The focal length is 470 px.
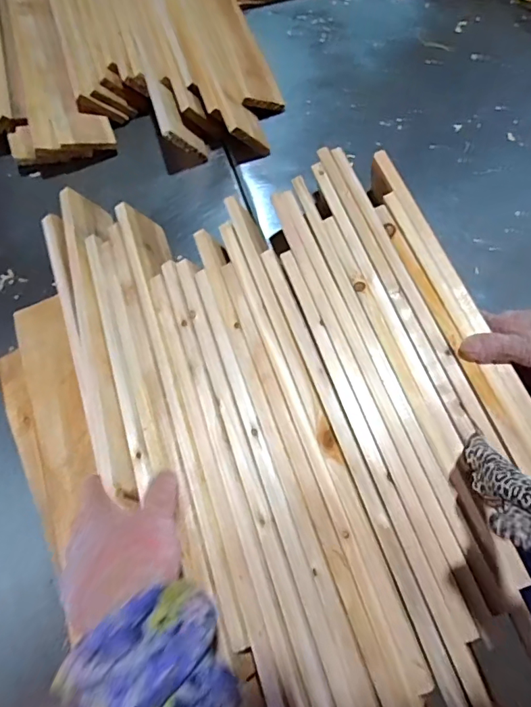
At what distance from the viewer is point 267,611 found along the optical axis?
0.428 m

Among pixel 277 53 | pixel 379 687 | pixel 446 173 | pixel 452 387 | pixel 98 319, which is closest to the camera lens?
pixel 379 687

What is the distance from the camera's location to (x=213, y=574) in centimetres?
43.9

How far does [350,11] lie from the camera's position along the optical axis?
782 millimetres

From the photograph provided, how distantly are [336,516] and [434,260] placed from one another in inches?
11.66

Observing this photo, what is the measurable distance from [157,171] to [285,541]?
55.0 centimetres

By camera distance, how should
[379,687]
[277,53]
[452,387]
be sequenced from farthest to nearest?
[277,53], [452,387], [379,687]

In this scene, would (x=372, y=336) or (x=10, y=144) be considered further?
(x=10, y=144)

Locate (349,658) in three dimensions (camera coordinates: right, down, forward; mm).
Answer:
(70, 252, 410)

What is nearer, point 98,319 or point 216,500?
point 216,500

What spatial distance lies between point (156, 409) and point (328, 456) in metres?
0.179

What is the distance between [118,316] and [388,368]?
0.975ft

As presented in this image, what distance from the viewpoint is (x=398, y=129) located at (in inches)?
27.19

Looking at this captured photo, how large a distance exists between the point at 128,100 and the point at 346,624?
2.397 feet

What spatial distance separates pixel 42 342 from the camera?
560mm

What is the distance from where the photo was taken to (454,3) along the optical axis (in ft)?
2.524

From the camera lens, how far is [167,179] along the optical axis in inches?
27.59

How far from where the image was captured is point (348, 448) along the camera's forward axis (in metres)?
0.458

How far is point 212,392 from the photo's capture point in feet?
1.618

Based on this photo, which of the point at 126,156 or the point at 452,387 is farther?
the point at 126,156

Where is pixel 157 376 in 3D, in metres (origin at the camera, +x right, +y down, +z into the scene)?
(-0.113, 0.023, 0.502)

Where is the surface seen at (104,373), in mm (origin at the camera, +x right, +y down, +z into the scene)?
(-167, 20, 500)

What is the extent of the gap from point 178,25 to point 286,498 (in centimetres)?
68.9
